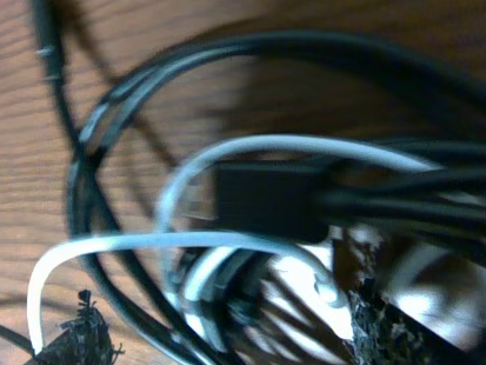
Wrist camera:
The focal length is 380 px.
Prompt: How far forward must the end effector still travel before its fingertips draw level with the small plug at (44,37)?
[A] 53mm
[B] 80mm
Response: A

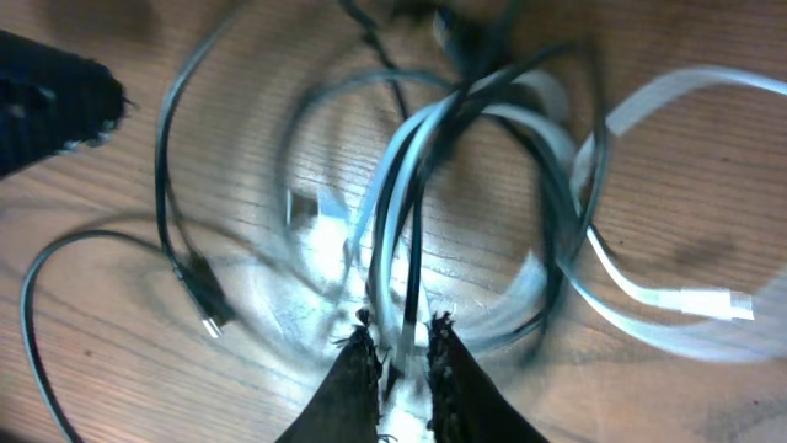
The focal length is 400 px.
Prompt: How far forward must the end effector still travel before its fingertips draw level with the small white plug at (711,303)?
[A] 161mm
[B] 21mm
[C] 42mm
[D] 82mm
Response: D

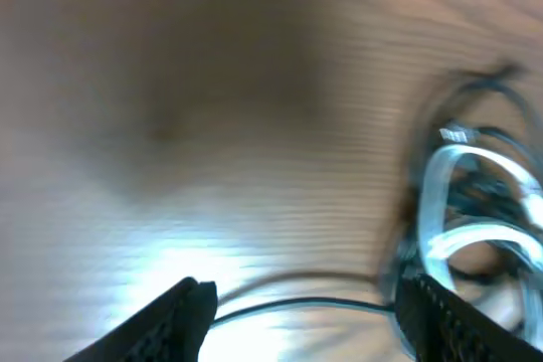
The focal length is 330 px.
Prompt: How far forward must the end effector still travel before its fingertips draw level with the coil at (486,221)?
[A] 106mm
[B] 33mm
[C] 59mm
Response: A

